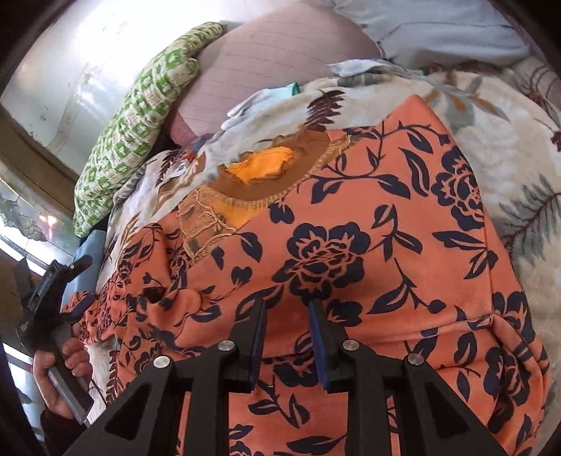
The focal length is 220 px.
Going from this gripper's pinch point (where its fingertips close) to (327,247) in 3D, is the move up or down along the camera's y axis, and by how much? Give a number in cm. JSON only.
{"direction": "up", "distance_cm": 3.7}

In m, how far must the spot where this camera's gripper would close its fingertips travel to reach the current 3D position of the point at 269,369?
0.05

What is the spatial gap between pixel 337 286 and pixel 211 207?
17.7cm

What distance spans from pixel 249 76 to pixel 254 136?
164 mm

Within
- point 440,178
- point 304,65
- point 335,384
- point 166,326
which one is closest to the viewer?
point 335,384

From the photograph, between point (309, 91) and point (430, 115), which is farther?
point (309, 91)

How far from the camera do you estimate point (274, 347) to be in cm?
13.3

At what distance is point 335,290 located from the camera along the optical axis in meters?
0.14

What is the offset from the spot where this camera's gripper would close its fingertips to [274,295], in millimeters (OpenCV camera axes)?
(-8, -4, 13)

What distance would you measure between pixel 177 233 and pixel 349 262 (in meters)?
0.23

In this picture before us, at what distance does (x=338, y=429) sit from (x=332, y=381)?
72mm

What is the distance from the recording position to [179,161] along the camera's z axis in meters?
0.41

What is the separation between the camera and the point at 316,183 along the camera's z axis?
0.18 meters

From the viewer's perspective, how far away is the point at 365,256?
0.458 feet

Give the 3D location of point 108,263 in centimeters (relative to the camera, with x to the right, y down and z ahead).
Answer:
(-44.8, 4.0, 41.4)

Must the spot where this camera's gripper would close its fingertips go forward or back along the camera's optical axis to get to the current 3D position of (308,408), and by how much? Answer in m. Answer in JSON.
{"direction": "back", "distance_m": 0.019}

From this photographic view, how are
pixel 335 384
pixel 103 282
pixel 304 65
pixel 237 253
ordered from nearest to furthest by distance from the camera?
pixel 335 384 → pixel 237 253 → pixel 304 65 → pixel 103 282

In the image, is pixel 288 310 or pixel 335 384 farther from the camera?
pixel 288 310

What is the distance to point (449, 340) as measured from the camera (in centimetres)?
9.2

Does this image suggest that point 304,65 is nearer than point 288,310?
No

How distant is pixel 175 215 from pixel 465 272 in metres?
0.34

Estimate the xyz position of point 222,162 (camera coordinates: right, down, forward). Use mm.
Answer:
(-103, -141, 327)

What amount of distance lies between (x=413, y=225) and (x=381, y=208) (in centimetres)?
2.9

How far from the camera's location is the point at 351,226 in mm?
158

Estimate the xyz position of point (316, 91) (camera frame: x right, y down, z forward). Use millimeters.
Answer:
(52, -256, 285)

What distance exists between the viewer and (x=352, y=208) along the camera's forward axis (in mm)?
162

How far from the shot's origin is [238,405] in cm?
13.1
